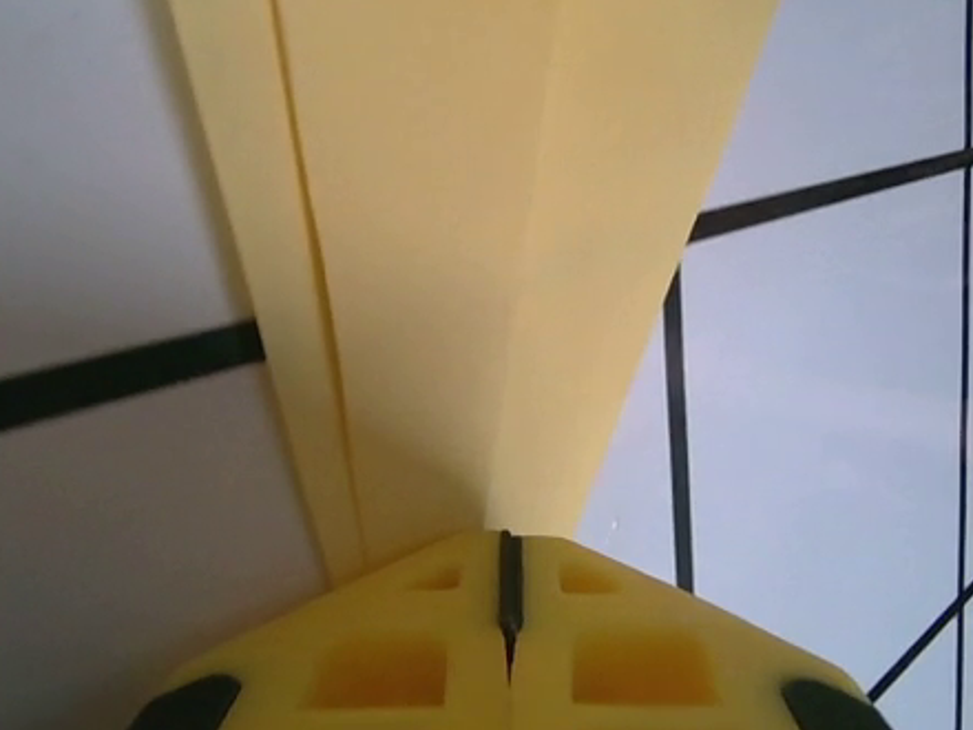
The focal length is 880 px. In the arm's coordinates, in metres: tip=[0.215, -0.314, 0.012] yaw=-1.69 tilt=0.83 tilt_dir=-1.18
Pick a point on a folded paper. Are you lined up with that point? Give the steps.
Folded paper: pixel (461, 169)
Spot straight below the gripper: (480, 566)
Gap right in the picture ≈ -0.003 m
Gap up in the picture ≈ 0.044 m
Picture right, in the arm's axes = (cos(yaw), sin(yaw)) = (cos(-1.69), sin(-1.69)) = (-0.119, -0.993)
Picture up, in the arm's axes = (-sin(yaw), cos(yaw)) = (0.993, -0.119)
Move = gap right × picture right + gap up × picture up = -0.003 × (-0.119, -0.993) + 0.044 × (0.993, -0.119) = (0.044, -0.002) m
New position = tip + move = (0.215, -0.314) + (0.044, -0.002) = (0.259, -0.316) m
Length of the move = √(0.044² + (-0.002)²) = 0.044 m
Lined up (within 0.02 m)? 0.044 ≥ 0.02, so no
